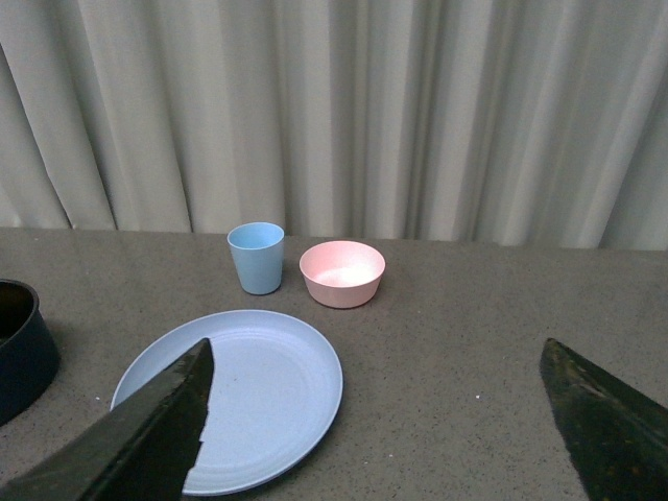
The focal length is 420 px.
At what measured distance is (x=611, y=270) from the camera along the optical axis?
0.645 metres

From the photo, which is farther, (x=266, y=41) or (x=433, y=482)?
(x=266, y=41)

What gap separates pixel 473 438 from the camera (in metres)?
0.388

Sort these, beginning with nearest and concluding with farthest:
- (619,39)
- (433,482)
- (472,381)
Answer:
1. (433,482)
2. (472,381)
3. (619,39)

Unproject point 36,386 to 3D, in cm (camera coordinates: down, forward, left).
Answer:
(13.7, 43.0, 31.2)

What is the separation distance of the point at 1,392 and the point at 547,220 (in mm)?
789

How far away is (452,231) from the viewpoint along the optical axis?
0.726 metres

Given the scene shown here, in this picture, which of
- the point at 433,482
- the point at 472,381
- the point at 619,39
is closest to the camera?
the point at 433,482

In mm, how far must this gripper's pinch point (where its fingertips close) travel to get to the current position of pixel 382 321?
445

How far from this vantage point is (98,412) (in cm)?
42.0

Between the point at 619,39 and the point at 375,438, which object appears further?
the point at 619,39

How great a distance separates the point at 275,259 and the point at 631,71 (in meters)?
0.563

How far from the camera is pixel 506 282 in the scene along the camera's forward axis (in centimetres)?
61.7

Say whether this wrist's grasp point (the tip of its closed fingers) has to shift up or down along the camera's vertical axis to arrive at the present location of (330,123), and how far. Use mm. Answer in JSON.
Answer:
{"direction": "up", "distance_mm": 226}

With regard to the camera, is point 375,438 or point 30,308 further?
point 30,308

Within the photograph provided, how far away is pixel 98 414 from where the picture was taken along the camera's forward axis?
418 millimetres

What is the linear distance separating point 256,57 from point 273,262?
30.0 cm

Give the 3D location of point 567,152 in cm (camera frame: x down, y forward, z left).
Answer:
(-16.5, 66.3, -37.4)

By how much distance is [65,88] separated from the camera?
637 millimetres

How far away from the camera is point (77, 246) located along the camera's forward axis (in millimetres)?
719

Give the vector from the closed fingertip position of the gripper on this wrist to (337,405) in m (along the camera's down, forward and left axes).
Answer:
(0.118, 0.289, 0.005)

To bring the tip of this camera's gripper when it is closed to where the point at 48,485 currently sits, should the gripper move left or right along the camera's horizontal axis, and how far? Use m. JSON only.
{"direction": "left", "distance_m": 0.048}

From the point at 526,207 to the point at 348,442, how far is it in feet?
1.648

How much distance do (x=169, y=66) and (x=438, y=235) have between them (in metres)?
0.516

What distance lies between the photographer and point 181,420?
82mm

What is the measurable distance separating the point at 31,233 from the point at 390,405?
73.2 centimetres

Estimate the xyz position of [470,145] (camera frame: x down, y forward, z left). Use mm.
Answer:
(-173, 653, -214)
